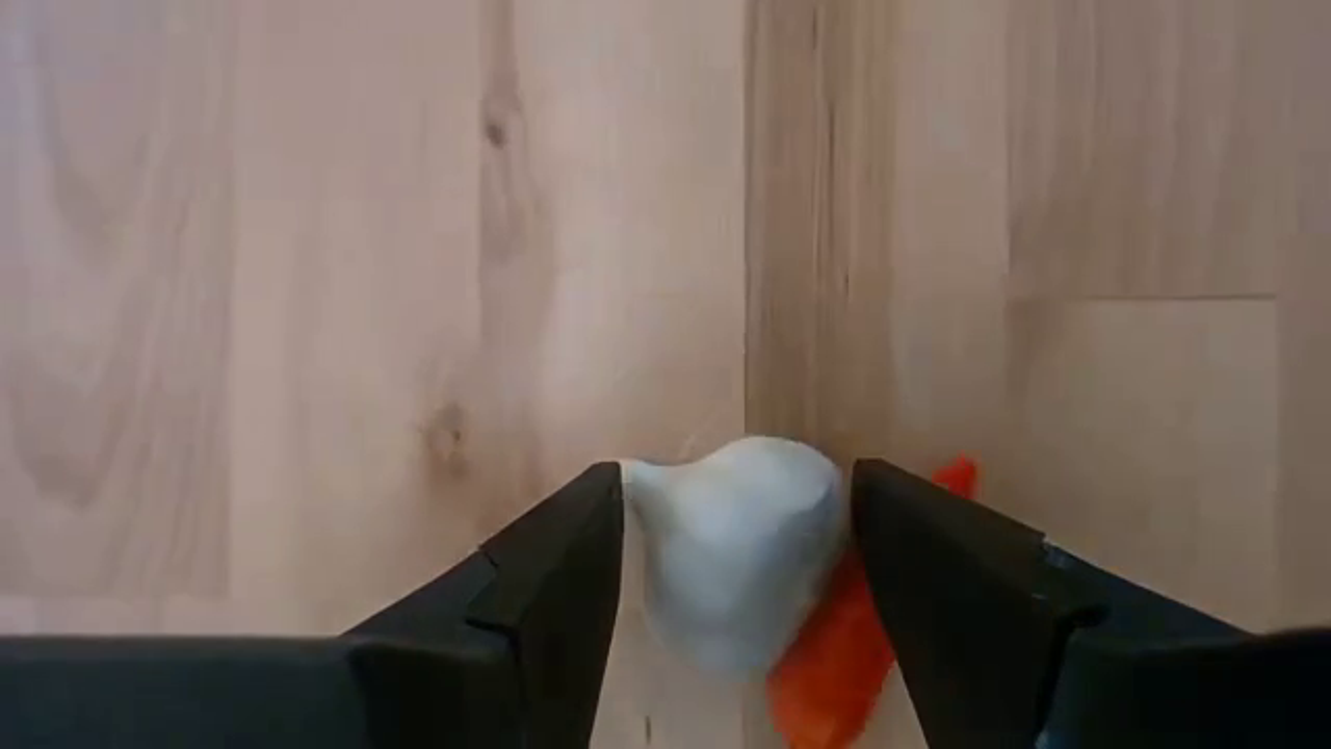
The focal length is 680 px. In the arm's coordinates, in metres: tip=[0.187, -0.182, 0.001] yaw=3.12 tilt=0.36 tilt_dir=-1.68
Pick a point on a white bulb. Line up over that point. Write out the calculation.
White bulb: at (733, 552)
Spot straight below the gripper: (733, 498)
Gap right in the image ≈ 0.000 m
Gap up in the image ≈ -0.008 m
Image right, in the arm's axes = (cos(yaw), sin(yaw)) = (cos(3.12), sin(3.12)) = (-1.000, 0.022)
Image up, in the arm's axes = (-sin(yaw), cos(yaw)) = (-0.022, -1.000)
Move = gap right × image right + gap up × image up = 0.000 × (-1.000, 0.022) + (-0.008) × (-0.022, -1.000) = (0.000, 0.008) m
New position = tip + move = (0.187, -0.182) + (0.000, 0.008) = (0.187, -0.174) m
Distance to move = √(0.000² + 0.008²) = 0.008 m
Lined up before the move (within 0.02 m)? 0.008 < 0.02, so yes
